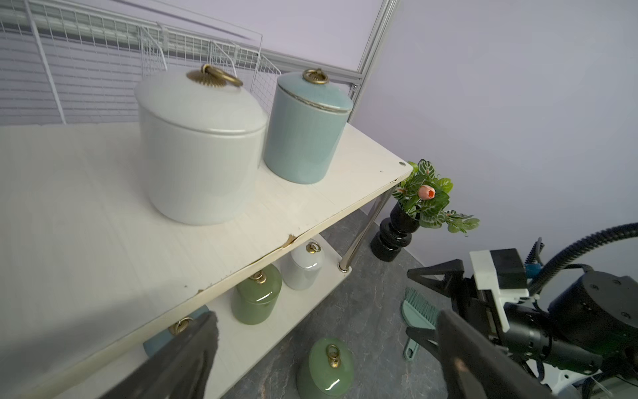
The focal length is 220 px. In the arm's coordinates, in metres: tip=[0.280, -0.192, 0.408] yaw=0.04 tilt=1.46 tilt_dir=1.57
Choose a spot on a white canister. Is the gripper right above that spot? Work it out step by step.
White canister: at (202, 119)
Where the gripper would land: (295, 369)
Gap right in the image ≈ -0.079 m
Gap up in the image ≈ 0.070 m
Image right, in the arm's axes = (cos(yaw), sin(yaw)) = (cos(0.04), sin(0.04)) = (0.999, 0.040)
Image up, in the arm's axes = (-sin(yaw), cos(yaw)) = (-0.040, 0.999)
Move = gap right × image right + gap up × image up = -0.079 × (0.999, 0.040) + 0.070 × (-0.040, 0.999) = (-0.082, 0.067) m
Goal = tip + move = (0.280, -0.192) + (-0.082, 0.067) = (0.198, -0.125) m
Distance to move = √((-0.082)² + 0.067²) = 0.106 m
Lined up (within 0.02 m)? 0.106 ≥ 0.02, so no
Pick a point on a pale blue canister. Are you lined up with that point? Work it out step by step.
Pale blue canister: at (311, 105)
Where the gripper would land: (295, 369)
Gap right in the image ≈ -0.023 m (measured in the arm's xy plane; from this camera angle, the point appears right of the landing spot)
Gap up in the image ≈ 0.155 m
Image right, in the arm's axes = (cos(yaw), sin(yaw)) = (cos(0.04), sin(0.04)) = (0.999, 0.040)
Image up, in the arm's axes = (-sin(yaw), cos(yaw)) = (-0.040, 0.999)
Move = gap right × image right + gap up × image up = -0.023 × (0.999, 0.040) + 0.155 × (-0.040, 0.999) = (-0.029, 0.154) m
Goal = tip + move = (0.280, -0.192) + (-0.029, 0.154) = (0.251, -0.038) m
Distance to move = √((-0.029)² + 0.154²) = 0.157 m
Lined up (within 0.02 m)? 0.157 ≥ 0.02, so no
